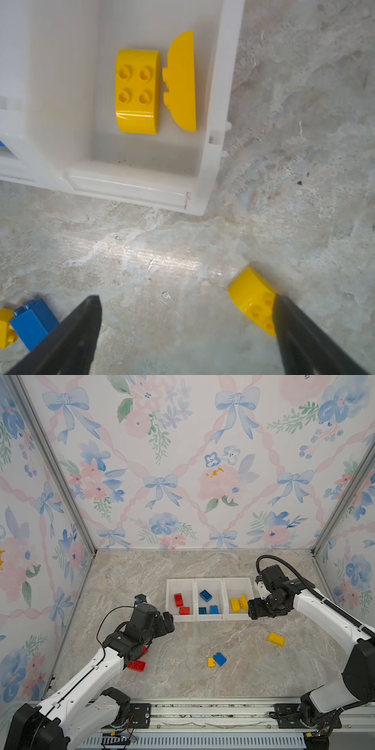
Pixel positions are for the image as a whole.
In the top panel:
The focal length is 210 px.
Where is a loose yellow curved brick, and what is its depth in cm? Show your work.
Pixel: (252, 300)
Edges: (247, 316), (272, 288)
Size in pixels = √((272 - 247)² + (316 - 288)²) = 38 px
Real size ≈ 3.3 cm
Distance = focal length · real size / size in pixels = 210 · 3.3 / 38 = 18.2 cm
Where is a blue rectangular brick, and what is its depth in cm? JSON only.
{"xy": [34, 323], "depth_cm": 21.6}
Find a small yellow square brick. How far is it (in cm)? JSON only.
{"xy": [1, 328], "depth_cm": 22.0}
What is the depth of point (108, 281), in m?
0.22
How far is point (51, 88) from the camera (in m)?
0.13
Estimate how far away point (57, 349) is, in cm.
6.5
